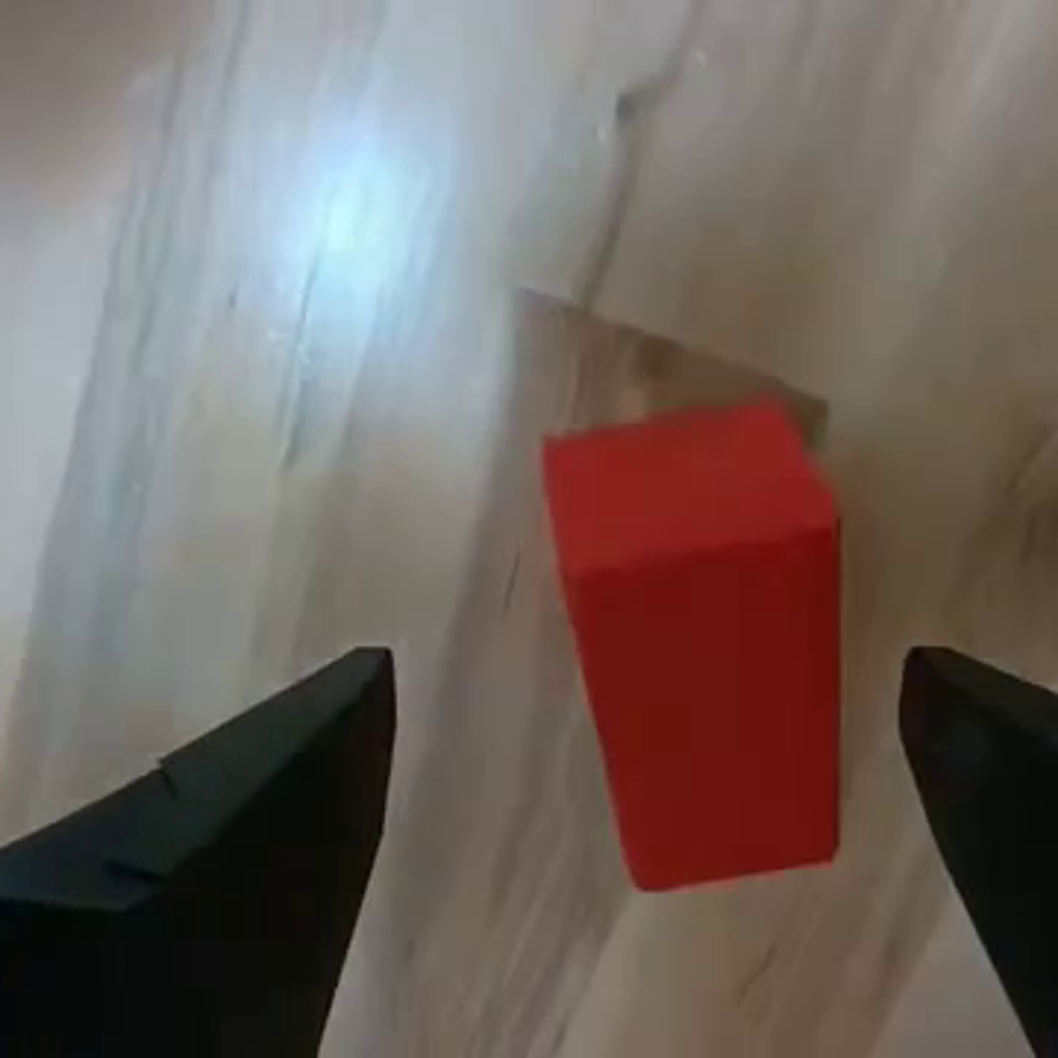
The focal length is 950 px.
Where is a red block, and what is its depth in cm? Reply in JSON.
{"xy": [695, 648], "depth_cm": 9.8}
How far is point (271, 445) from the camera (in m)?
0.118
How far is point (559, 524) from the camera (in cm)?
10.1
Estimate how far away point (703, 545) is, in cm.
9.3
